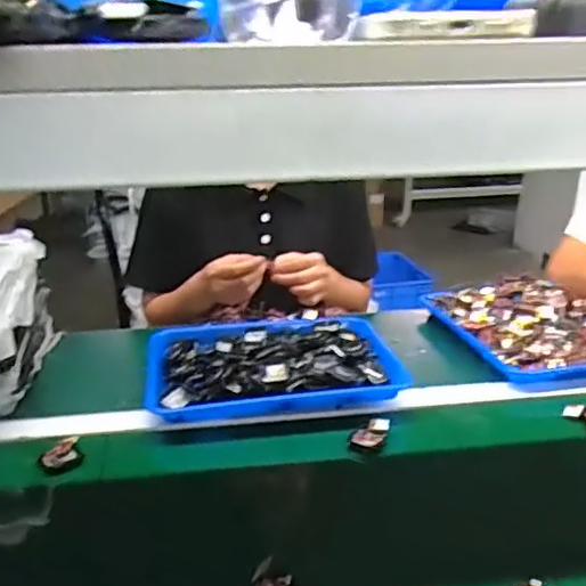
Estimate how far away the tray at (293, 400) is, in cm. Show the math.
Opposite edges: (144, 392), (411, 375)
Real span ≈ 37.0 cm
Apparent span = √((411 - 144)² + (392 - 375)²) = 268 px
Focal length ≈ 640 px
Distance = focal length × real span / apparent span = 640 × 37.0 / 268 = 88.4 cm
